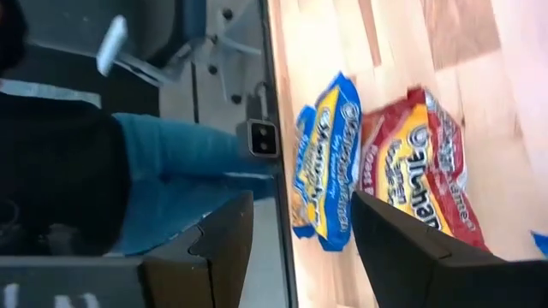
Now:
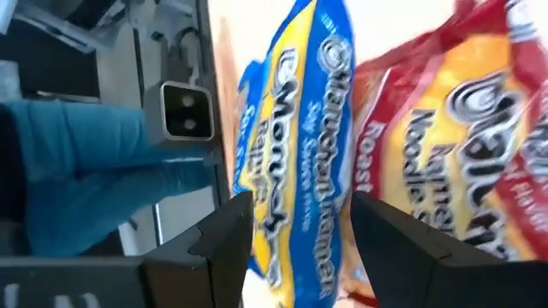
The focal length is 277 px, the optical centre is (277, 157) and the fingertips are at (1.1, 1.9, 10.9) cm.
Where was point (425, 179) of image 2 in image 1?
[394, 173]
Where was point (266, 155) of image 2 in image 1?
[314, 162]
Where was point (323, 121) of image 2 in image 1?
[342, 145]
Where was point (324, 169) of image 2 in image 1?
[342, 169]
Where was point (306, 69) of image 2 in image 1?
[334, 118]
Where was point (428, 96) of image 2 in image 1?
[400, 132]
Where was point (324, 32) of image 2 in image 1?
[344, 100]
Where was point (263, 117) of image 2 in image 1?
[312, 142]
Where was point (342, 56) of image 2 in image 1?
[354, 112]
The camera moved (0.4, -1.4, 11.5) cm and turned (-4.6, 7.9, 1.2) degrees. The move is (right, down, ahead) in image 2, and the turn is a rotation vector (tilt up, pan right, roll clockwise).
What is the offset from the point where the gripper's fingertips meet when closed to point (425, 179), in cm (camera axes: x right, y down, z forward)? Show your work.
Match in image 1: (394, 173)
Lens distortion: small
Corrected for the turn = (394, 173) rotated by (4.6, -7.9, -1.2) degrees = (351, 149)
Shift in x = 351 - 425 = -74 px
Pixels from centre = 351 - 277 = 74 px
Depth = (focal length × move right - pixels from centre × move ahead) / shift = (277 × 0.4 - 74 × 11.5) / (-74) = (110.8 - 851) / (-74) = -740.2 / (-74) = 10.0 cm
Right of the camera = (x - centre x) × depth / focal length = (425 - 277) × 10.0 / 277 = 5.3 cm
Down from the camera = (y - centre y) × depth / focal length = (179 - 157) × 10.0 / 277 = 0.8 cm
Offset = (right, down, depth) - fingertips = (5.3, 0.8, 10.0) - (1.1, 1.9, 10.9) = (4.2, -1.1, -0.9) cm
Is that point where the fingertips would close? maybe
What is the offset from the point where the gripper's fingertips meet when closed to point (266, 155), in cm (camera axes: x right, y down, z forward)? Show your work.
Match in image 1: (314, 162)
Lens distortion: small, but there's too little parallax to triangulate reliably
Depth ≈ 11.2 cm
Right of the camera = (x - centre x) × depth / focal length = (266 - 277) × 11.2 / 277 = -0.4 cm
Down from the camera = (y - centre y) × depth / focal length = (155 - 157) × 11.2 / 277 = -0.1 cm
Offset = (right, down, depth) - fingertips = (-0.4, -0.1, 11.2) - (1.1, 1.9, 10.9) = (-1.5, -2.0, 0.3) cm
Is that point where the fingertips would close? maybe
